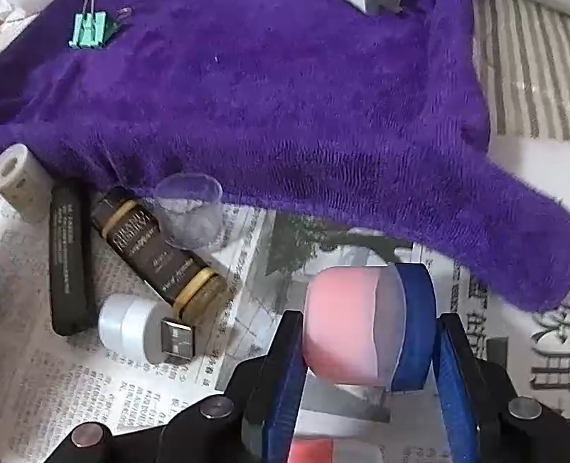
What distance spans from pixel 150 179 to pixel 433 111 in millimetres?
120

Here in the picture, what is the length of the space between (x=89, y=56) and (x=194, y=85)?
0.397 feet

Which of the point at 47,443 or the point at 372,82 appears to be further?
the point at 372,82

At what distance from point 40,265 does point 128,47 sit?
166 mm

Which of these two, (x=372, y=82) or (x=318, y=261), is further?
(x=372, y=82)

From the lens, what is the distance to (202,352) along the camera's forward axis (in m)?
0.153

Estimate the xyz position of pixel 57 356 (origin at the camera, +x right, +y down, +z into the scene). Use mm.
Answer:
(-99, 53, 165)

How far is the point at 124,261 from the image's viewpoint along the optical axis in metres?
0.178

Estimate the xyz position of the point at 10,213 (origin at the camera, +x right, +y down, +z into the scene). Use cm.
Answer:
(-16.5, -0.9, 22.3)

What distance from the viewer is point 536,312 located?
0.415 ft

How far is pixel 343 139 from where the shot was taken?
5.52 inches

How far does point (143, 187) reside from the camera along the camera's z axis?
0.192 meters

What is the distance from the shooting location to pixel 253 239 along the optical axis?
17.3 cm

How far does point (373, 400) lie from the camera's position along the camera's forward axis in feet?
0.427

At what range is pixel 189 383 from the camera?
0.483ft

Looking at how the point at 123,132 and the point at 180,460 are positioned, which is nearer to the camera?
the point at 180,460

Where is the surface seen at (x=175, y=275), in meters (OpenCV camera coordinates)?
(-0.042, 0.017, 0.161)

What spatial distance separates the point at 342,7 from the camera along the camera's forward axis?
0.805 ft

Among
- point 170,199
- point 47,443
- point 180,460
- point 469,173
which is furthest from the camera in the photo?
point 170,199

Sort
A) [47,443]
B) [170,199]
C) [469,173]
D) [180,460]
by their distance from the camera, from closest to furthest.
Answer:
[180,460] → [469,173] → [47,443] → [170,199]

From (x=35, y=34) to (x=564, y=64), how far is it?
15.15 inches

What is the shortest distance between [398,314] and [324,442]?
0.046m

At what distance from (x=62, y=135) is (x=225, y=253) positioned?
0.322ft
